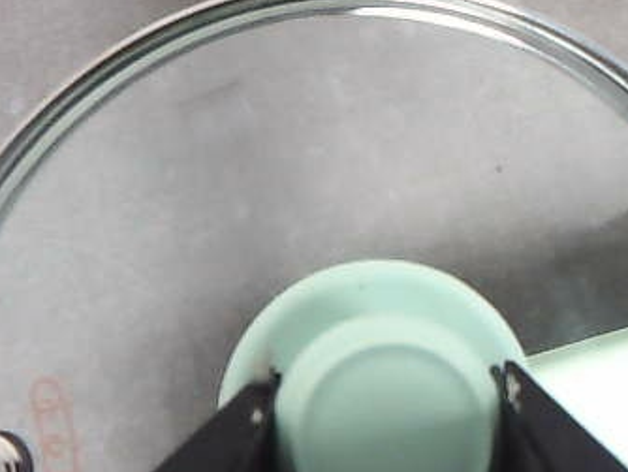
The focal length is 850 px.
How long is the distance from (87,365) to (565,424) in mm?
312

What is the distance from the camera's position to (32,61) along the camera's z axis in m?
0.40

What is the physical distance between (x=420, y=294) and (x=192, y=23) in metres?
0.07

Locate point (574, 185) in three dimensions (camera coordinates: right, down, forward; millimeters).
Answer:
(121, -23, 387)

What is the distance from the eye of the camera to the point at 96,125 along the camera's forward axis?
156 millimetres

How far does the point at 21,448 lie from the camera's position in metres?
0.16

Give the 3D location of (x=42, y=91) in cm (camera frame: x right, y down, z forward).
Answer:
(-12.4, -6.7, 40.1)

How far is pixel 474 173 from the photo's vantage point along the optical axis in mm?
389

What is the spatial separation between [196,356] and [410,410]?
0.28m

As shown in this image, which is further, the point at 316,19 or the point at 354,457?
the point at 316,19

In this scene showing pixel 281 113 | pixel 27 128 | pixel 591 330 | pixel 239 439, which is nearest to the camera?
pixel 239 439

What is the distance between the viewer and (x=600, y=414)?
0.29 m

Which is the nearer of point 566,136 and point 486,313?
point 486,313

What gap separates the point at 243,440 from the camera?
0.330 feet

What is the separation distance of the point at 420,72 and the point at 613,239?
11.9cm

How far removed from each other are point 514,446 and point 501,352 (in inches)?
0.74

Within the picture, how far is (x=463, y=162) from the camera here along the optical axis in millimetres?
390

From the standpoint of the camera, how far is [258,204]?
39.6cm

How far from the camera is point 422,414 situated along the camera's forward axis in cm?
10.6

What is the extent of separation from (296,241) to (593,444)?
0.981 ft

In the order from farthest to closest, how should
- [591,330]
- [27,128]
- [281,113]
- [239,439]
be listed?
[281,113] > [591,330] > [27,128] > [239,439]

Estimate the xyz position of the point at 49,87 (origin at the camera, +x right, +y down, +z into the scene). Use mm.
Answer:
(-120, -69, 402)

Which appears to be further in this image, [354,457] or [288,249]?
[288,249]
